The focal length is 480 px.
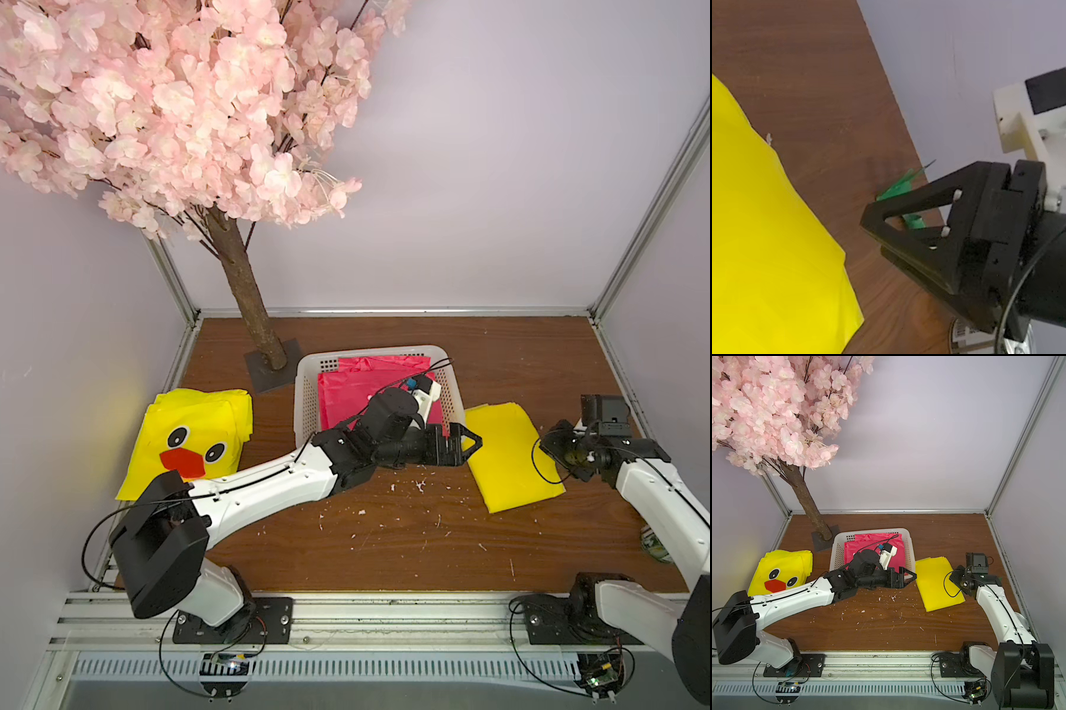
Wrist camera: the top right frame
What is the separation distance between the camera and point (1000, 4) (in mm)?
535

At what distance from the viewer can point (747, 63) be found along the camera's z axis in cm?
40.2

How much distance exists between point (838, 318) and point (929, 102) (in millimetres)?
298

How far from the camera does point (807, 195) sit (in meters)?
0.405

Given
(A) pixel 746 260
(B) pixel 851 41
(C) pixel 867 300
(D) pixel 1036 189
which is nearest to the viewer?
(D) pixel 1036 189

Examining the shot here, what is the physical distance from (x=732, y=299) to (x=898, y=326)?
0.191m

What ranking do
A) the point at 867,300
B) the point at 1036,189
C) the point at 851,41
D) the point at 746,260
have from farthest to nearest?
the point at 851,41 > the point at 867,300 > the point at 746,260 > the point at 1036,189

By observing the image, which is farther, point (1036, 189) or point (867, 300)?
point (867, 300)

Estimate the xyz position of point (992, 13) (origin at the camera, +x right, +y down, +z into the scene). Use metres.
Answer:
(0.105, -0.153, 0.540)

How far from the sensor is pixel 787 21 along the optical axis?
466 mm

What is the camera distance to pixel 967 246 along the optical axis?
0.250 metres

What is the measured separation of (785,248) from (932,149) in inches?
11.41

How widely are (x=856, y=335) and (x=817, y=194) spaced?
4.68 inches

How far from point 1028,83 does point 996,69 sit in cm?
25.1

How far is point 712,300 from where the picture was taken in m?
0.278

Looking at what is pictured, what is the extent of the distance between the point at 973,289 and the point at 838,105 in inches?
11.09

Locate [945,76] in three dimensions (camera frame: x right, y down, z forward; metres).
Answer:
(0.062, -0.100, 0.570)

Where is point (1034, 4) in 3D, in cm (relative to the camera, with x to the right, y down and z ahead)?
(14.2, -15.5, 52.1)

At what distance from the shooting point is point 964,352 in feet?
1.555

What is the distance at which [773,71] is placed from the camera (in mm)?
425

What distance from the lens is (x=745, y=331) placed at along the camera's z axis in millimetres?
287

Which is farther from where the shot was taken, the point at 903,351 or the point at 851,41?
the point at 851,41
